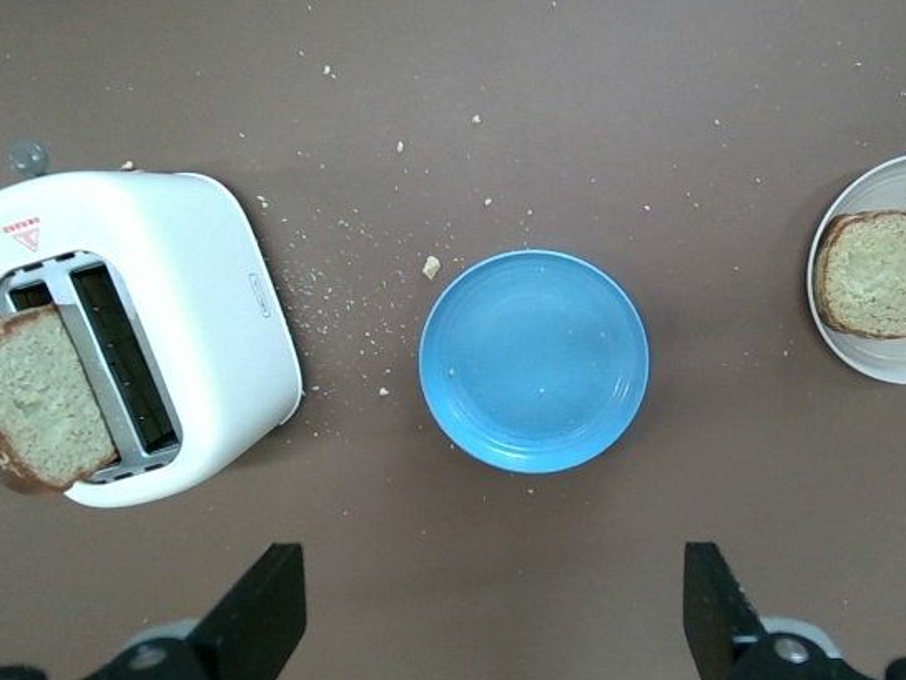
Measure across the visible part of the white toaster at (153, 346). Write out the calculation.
True span ≈ 21.1 cm
Edge pixels: (89, 171), (203, 480)
Span in the image = √((203 - 89)² + (480 - 171)²) = 329 px
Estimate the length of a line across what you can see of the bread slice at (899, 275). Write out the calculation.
True span ≈ 10.5 cm
Edge pixels: (897, 335), (902, 211)
Span in the image = √((902 - 897)² + (335 - 211)²) = 124 px
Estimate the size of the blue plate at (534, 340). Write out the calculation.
True span ≈ 19.7 cm
Edge pixels: (419, 360), (647, 360)
Span in the image = 647 - 419 = 228 px
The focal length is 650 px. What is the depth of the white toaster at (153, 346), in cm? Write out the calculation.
Distance = focal length × true span / span in the image = 650 × 21.1 / 329 = 41.7 cm
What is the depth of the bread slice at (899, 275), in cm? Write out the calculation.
Distance = focal length × true span / span in the image = 650 × 10.5 / 124 = 55.0 cm
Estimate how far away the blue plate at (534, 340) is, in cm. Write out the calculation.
Distance = focal length × true span / span in the image = 650 × 19.7 / 228 = 56.2 cm
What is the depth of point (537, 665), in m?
0.627
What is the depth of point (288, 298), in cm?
56.8
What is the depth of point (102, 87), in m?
0.537
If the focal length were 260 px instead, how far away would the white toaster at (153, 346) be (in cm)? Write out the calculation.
Distance = focal length × true span / span in the image = 260 × 21.1 / 329 = 16.7 cm
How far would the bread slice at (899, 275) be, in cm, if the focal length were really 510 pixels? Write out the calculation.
Distance = focal length × true span / span in the image = 510 × 10.5 / 124 = 43.2 cm
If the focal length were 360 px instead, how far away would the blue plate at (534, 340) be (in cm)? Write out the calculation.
Distance = focal length × true span / span in the image = 360 × 19.7 / 228 = 31.1 cm
